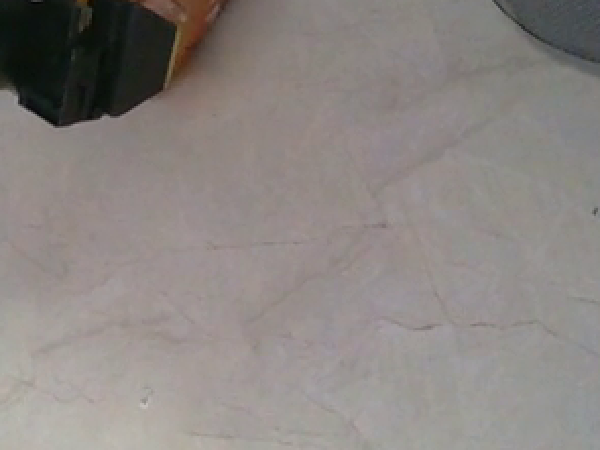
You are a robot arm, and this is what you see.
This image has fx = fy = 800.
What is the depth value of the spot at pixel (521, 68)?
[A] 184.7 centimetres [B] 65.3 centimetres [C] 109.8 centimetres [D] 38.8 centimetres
D
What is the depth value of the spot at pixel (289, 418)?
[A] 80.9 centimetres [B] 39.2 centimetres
B
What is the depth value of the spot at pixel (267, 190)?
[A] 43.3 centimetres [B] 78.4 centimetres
A
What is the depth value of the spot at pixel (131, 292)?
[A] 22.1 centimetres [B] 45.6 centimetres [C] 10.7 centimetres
B
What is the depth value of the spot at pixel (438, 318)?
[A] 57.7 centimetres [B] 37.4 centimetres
B
